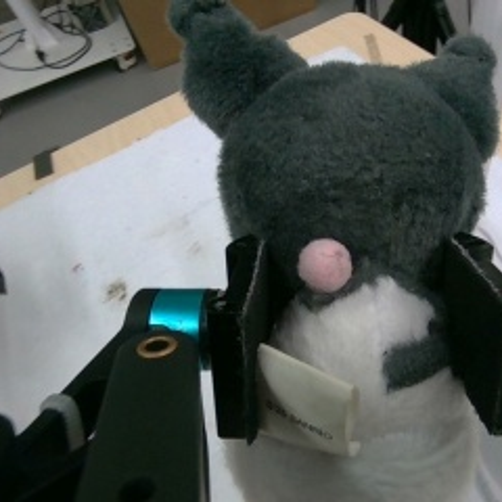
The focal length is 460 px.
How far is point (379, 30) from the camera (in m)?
0.57
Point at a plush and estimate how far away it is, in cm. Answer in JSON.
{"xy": [358, 141], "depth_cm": 8.3}
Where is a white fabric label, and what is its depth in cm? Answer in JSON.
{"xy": [308, 402], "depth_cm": 7.7}
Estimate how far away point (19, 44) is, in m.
1.88
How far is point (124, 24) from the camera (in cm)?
184.6
